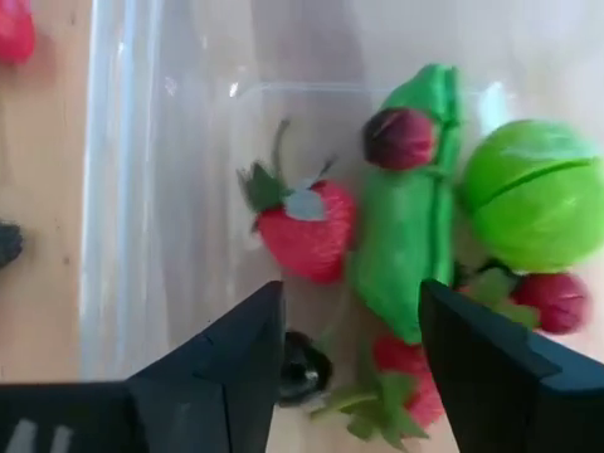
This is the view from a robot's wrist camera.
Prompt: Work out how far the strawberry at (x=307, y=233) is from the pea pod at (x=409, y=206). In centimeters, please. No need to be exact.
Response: 3

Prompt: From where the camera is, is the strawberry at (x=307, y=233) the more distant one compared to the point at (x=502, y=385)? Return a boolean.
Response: true

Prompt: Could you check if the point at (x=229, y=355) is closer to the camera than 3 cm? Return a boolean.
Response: false

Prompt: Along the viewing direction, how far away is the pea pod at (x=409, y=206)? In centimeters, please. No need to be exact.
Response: 12

